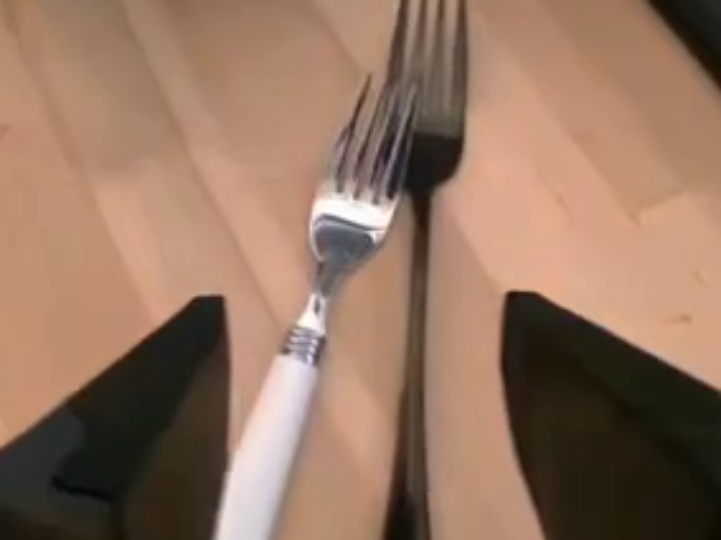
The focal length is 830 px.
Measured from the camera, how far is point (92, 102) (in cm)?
25.1

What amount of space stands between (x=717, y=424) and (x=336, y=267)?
171 millimetres

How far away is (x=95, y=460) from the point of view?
0.212 feet

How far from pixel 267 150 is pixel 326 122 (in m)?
0.02

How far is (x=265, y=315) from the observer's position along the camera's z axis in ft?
0.77

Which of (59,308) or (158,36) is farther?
(158,36)

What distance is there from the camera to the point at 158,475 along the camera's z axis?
69 millimetres

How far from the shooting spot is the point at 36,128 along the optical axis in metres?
0.25

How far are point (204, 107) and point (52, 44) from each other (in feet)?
0.18

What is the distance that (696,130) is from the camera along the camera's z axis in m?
0.26

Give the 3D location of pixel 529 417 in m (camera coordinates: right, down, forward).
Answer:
(0.019, 0.016, 0.098)

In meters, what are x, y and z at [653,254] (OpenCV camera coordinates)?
(0.084, -0.005, 0.250)

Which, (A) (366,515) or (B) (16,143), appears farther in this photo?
(B) (16,143)

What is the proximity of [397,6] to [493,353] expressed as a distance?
116mm

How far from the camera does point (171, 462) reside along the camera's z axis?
0.07 meters

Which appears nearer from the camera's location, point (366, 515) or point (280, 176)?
point (366, 515)

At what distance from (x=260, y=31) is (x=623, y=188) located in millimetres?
122

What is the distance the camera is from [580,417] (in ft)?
0.28

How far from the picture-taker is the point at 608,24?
27.3cm

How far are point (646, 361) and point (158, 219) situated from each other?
0.18 meters

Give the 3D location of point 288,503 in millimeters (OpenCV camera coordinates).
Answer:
(-19, 60, 222)
